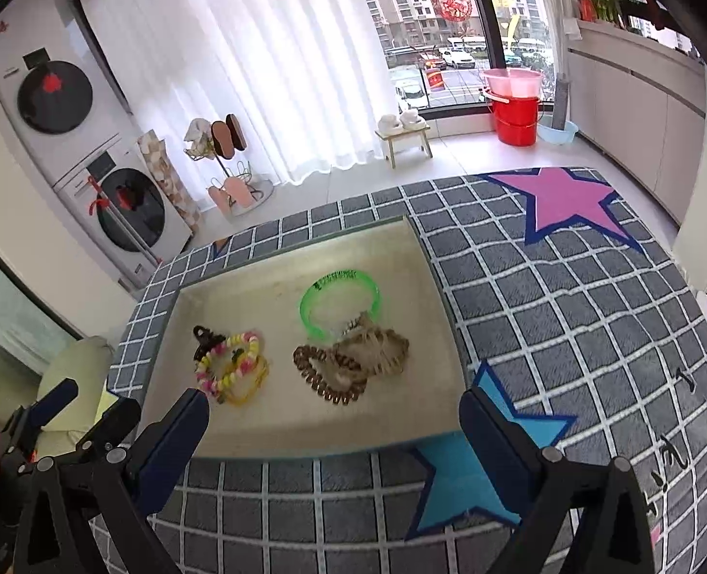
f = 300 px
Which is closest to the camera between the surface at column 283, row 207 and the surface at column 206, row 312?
the surface at column 206, row 312
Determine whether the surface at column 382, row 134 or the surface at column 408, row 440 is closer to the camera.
the surface at column 408, row 440
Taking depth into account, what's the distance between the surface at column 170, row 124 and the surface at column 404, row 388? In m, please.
2.09 meters
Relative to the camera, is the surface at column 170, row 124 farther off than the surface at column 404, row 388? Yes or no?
yes
